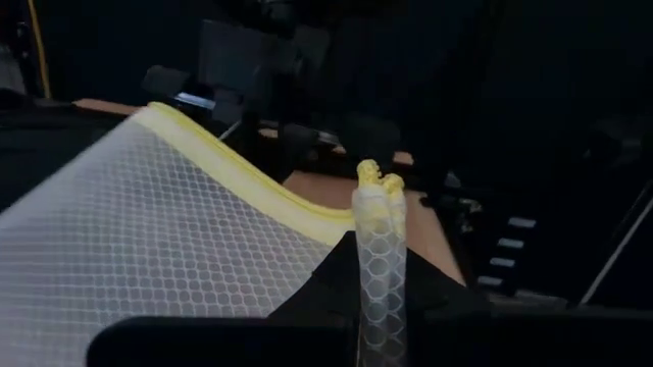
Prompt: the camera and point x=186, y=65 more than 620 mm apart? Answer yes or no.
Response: yes

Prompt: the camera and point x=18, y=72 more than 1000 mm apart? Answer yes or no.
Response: yes

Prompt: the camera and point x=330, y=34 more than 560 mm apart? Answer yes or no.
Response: no

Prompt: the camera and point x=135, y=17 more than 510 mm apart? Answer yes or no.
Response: yes

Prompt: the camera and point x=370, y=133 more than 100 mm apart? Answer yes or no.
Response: yes

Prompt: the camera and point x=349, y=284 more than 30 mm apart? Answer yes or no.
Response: yes

